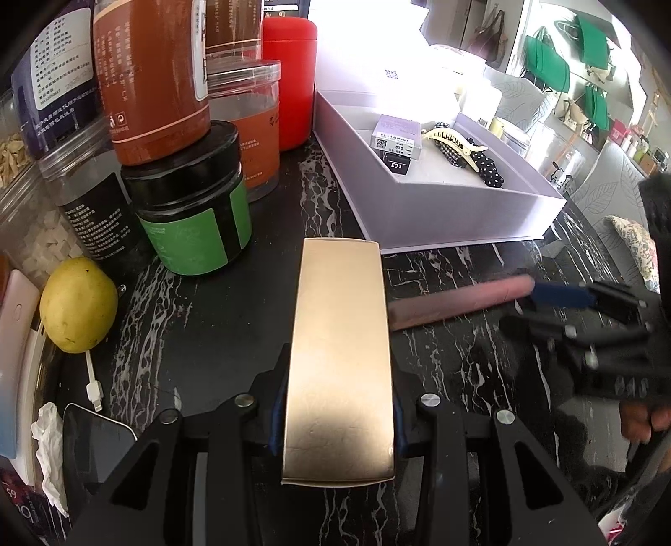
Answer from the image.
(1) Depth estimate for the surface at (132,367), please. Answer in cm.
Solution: roughly 10.8cm
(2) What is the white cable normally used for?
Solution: Charging or connecting a device
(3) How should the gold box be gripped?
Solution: Hold it gently by its two long sides so the cardboard isn't crushed.
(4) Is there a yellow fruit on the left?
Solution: Yes, a yellow fruit sits on the left near the jars.
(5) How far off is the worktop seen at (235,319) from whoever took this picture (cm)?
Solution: roughly 13.6cm
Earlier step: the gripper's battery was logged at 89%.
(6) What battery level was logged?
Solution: 89%
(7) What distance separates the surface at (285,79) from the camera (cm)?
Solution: roughly 17.6cm
